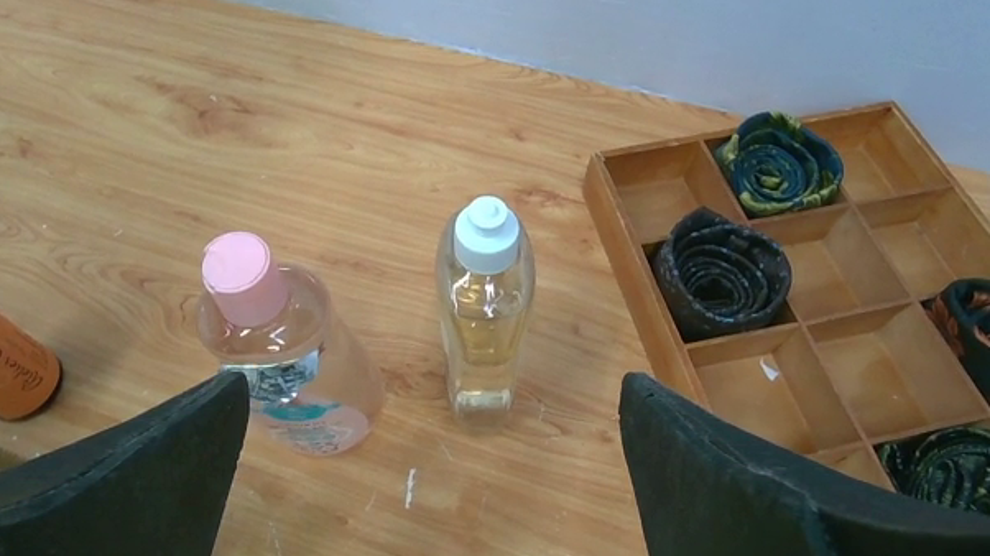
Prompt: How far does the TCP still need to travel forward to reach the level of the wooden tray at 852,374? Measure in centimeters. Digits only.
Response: 17.3

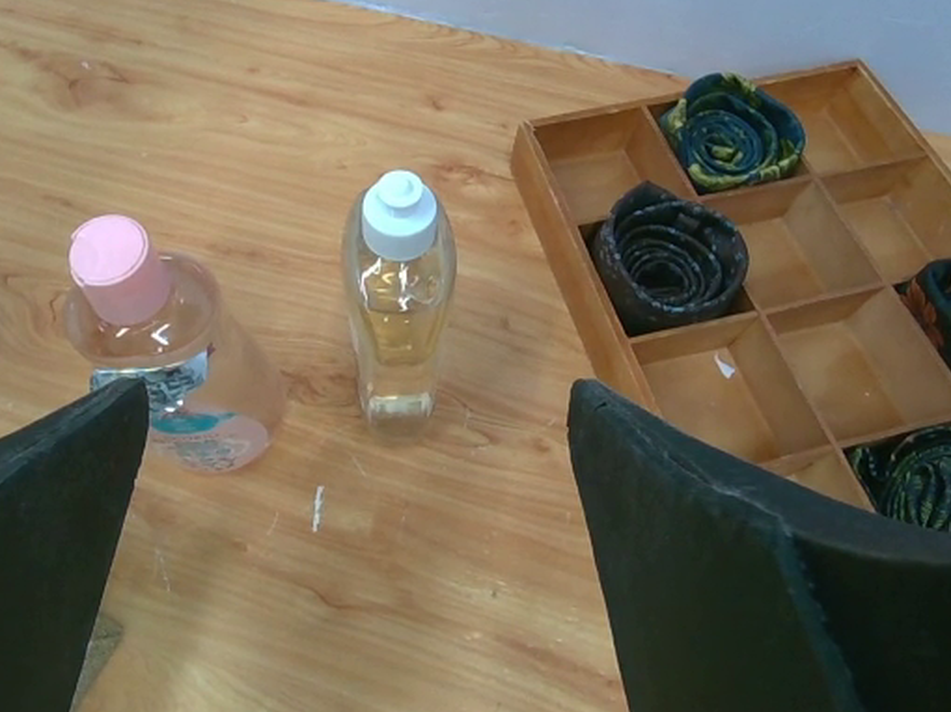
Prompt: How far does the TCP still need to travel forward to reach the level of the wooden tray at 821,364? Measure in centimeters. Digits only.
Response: 18.2

